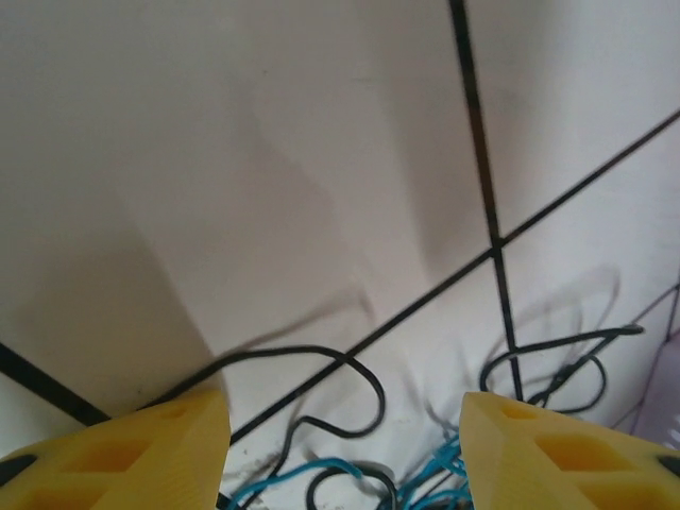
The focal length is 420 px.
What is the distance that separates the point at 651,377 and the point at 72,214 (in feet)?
0.947

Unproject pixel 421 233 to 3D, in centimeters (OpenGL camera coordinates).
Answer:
(2.0, 0.6, -10.1)

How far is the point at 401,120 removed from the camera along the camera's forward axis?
0.276 ft

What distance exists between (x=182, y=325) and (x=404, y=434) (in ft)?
0.298

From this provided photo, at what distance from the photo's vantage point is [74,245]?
66 millimetres

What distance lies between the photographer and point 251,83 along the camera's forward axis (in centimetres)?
6.8

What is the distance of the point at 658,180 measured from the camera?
0.143 metres

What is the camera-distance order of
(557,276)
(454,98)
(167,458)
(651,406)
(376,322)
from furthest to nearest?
1. (651,406)
2. (557,276)
3. (376,322)
4. (454,98)
5. (167,458)

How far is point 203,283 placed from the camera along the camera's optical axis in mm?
80

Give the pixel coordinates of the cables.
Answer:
(367, 374)

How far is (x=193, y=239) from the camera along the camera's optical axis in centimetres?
7.5

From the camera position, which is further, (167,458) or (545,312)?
(545,312)

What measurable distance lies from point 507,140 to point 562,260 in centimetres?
5.8

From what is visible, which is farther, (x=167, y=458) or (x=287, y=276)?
(x=287, y=276)

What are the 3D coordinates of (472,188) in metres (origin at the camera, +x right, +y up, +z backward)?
(0.033, 0.017, -0.102)

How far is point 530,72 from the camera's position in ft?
0.309

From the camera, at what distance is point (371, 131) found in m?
0.082

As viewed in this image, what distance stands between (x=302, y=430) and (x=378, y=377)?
26 mm
